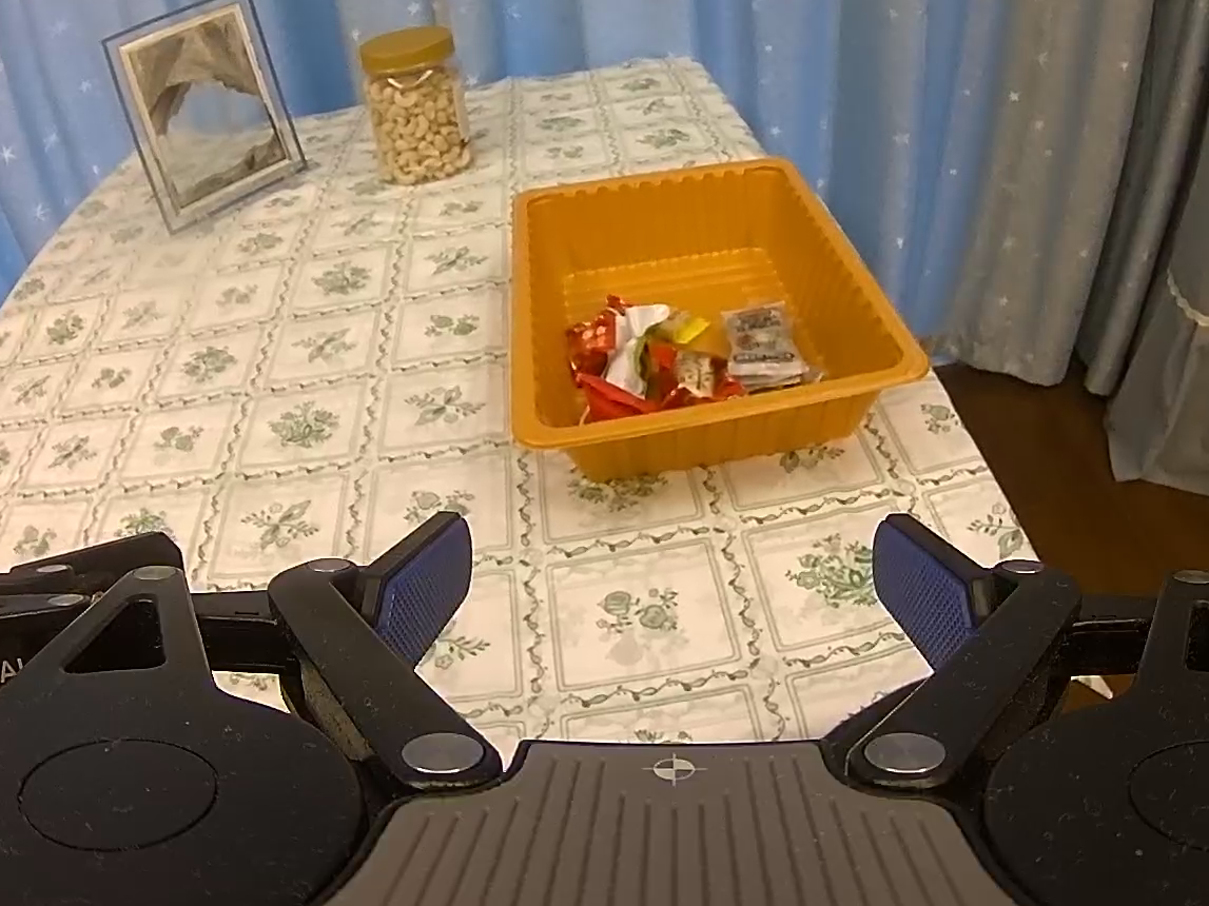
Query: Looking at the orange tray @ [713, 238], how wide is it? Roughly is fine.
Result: Somewhere near 21 centimetres.
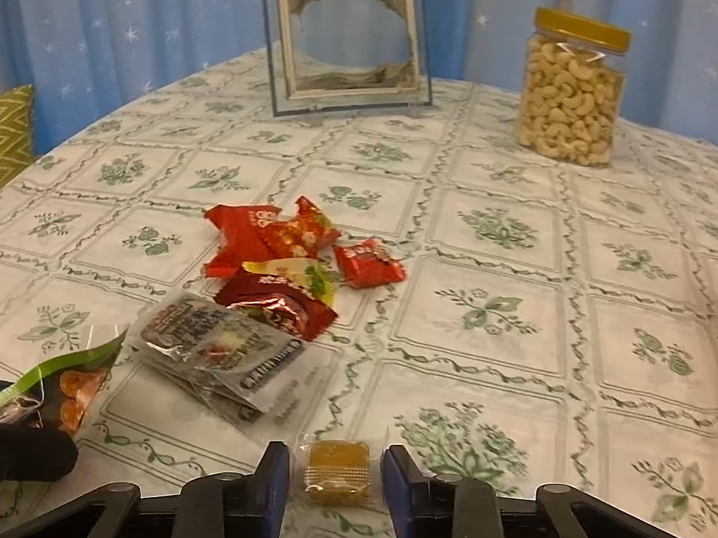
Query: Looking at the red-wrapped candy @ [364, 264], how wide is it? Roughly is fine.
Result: Somewhere near 3 centimetres.
